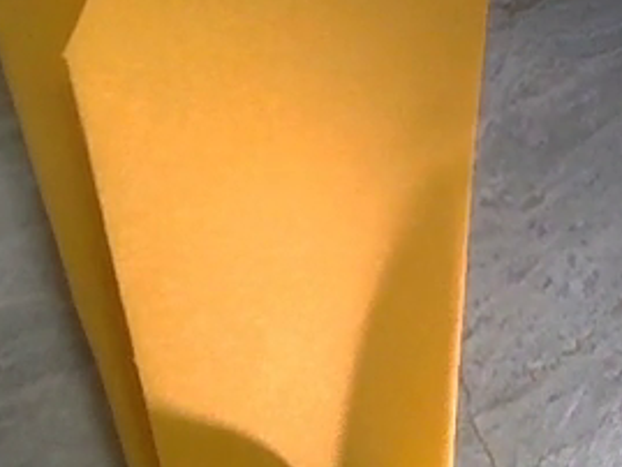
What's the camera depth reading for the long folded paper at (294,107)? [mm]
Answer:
83 millimeters.
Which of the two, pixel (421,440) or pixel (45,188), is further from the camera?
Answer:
Pixel (421,440).
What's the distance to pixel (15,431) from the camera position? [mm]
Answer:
75 millimeters.
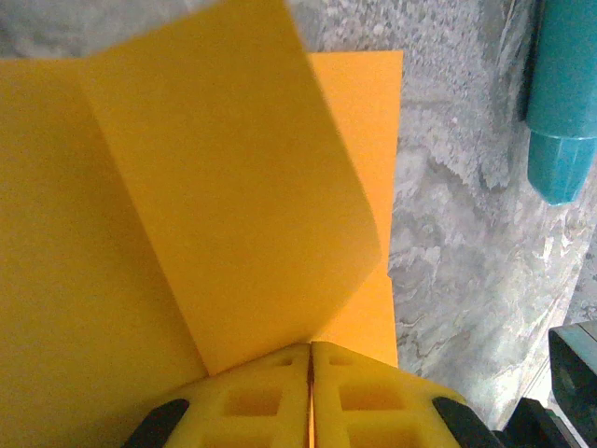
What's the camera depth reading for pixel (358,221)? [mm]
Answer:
90 millimeters.
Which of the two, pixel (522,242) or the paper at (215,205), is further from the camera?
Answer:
Pixel (522,242).
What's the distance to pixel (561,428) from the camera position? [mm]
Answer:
171 millimeters.
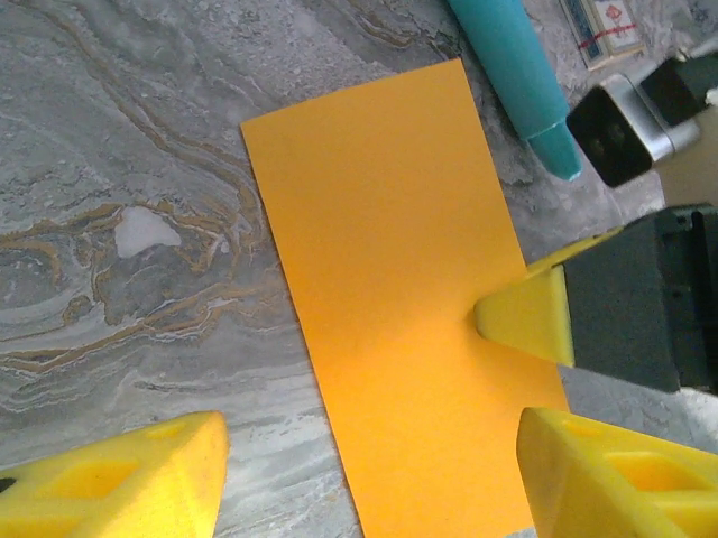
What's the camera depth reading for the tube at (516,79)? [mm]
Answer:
252 millimeters.
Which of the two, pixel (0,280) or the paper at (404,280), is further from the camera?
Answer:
The paper at (404,280).
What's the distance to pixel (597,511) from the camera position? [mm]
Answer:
63 millimeters.
